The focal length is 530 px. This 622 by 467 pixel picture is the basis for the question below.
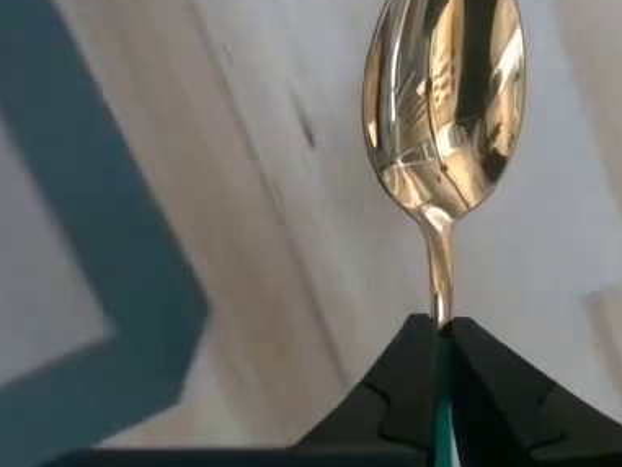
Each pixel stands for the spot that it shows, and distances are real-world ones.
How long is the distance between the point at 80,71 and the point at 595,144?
0.478ft

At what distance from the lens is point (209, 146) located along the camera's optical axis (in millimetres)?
151

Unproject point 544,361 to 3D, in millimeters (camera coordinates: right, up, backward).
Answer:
(70, -39, -149)

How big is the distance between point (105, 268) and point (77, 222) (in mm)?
14

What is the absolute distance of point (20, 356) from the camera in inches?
6.04

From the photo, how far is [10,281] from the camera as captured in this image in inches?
6.02

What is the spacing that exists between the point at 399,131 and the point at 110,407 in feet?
0.365

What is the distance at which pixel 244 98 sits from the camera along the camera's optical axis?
0.493 ft

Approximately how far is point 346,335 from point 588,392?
0.076 metres

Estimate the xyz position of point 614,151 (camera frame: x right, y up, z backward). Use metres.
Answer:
(0.091, 0.025, -0.147)

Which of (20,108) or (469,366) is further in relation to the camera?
(20,108)

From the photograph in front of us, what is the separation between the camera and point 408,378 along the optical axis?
0.074 metres

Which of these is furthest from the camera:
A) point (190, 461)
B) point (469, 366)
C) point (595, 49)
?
point (595, 49)

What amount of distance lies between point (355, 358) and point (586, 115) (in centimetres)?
9.9

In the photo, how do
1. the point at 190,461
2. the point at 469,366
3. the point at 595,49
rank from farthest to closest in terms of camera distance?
the point at 595,49
the point at 469,366
the point at 190,461

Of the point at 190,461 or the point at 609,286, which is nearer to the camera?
the point at 190,461

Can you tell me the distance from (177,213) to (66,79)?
0.148 feet

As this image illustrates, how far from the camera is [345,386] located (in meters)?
0.151

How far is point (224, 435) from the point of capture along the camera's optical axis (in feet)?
0.500

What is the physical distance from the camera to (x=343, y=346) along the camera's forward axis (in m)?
0.151

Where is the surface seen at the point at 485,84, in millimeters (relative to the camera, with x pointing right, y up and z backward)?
(34, 29, -98)

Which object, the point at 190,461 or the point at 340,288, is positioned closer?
the point at 190,461

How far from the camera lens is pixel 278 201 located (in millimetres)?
151
